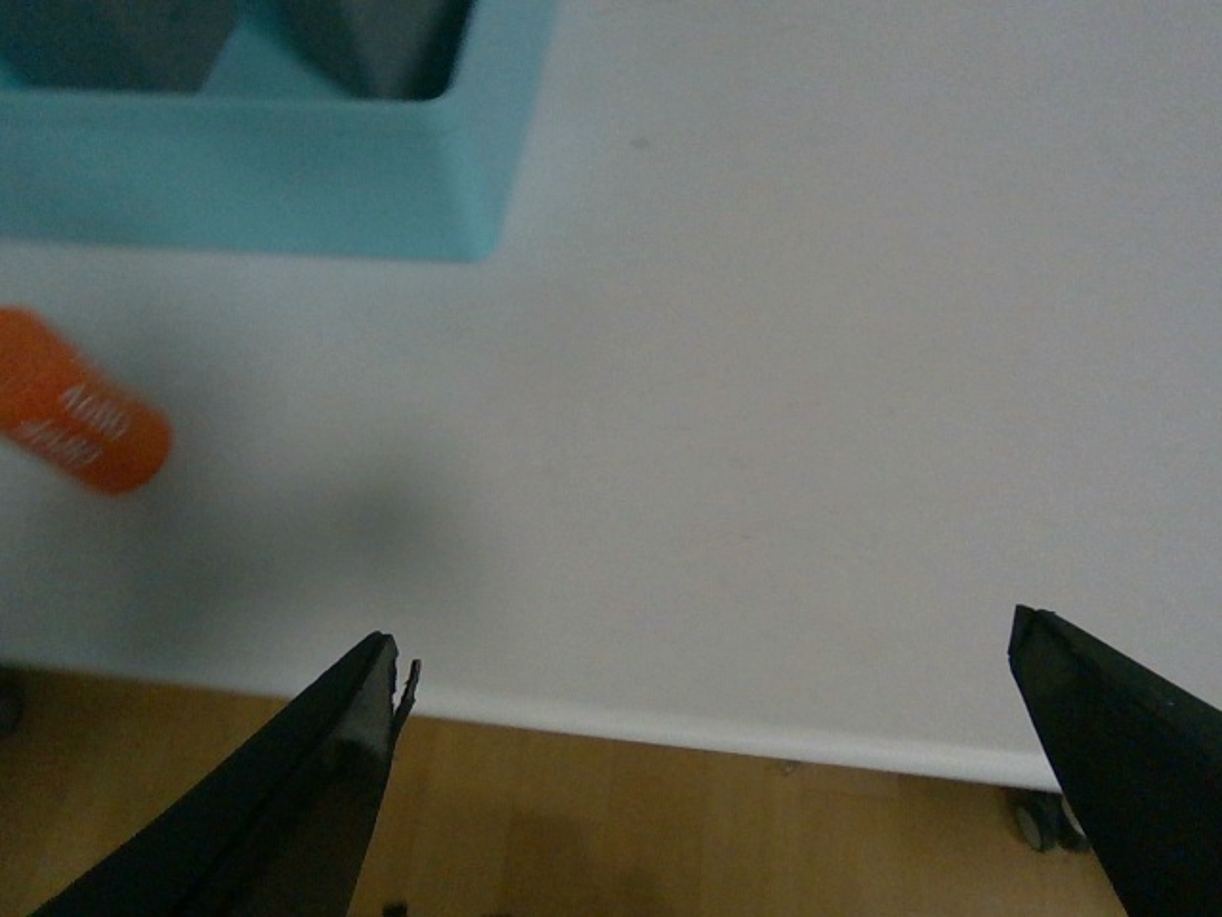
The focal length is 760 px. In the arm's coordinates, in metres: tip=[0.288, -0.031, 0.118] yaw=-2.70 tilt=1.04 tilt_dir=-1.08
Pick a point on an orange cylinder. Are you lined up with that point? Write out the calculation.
Orange cylinder: pixel (77, 430)
Where the gripper would land if lowered vertically: (666, 865)
Error right in the image ≈ -0.240 m
Error up in the image ≈ 0.132 m
Image right, in the arm's axes = (cos(yaw), sin(yaw)) = (cos(-2.70), sin(-2.70)) = (-0.904, -0.427)
Image up, in the arm's axes = (-sin(yaw), cos(yaw)) = (0.427, -0.904)
Move = error right · image right + error up · image up = -0.240 · (-0.904, -0.427) + 0.132 · (0.427, -0.904) = (0.273, -0.017) m
New position = tip + move = (0.288, -0.031) + (0.273, -0.017) = (0.561, -0.048) m
Distance to move = √(0.273² + (-0.017)²) = 0.274 m
Lined up (within 0.02 m)? 0.274 ≥ 0.02, so no
